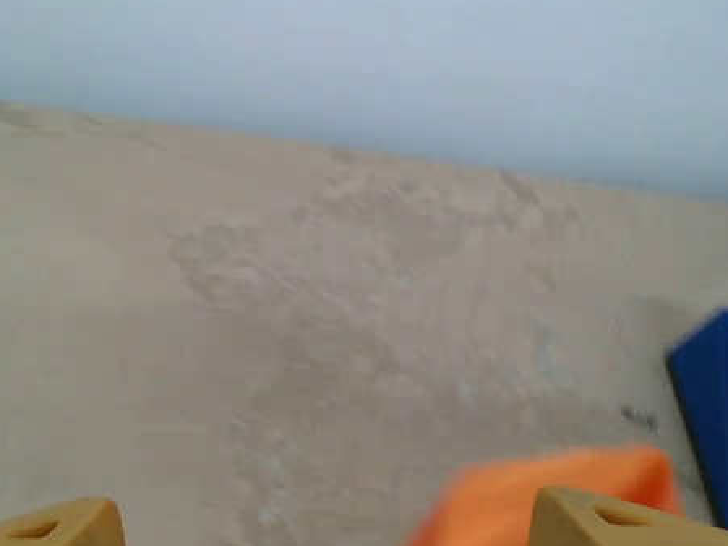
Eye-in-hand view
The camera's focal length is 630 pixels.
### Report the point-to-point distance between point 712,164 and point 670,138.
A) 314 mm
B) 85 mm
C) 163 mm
B

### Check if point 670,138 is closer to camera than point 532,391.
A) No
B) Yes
A

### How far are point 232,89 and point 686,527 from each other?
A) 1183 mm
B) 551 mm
B

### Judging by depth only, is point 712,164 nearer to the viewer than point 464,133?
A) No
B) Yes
A

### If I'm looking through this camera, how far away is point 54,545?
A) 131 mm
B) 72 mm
B

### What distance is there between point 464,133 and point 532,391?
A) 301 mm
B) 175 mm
A

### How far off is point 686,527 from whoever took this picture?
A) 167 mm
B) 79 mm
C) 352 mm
B

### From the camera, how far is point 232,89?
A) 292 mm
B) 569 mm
B

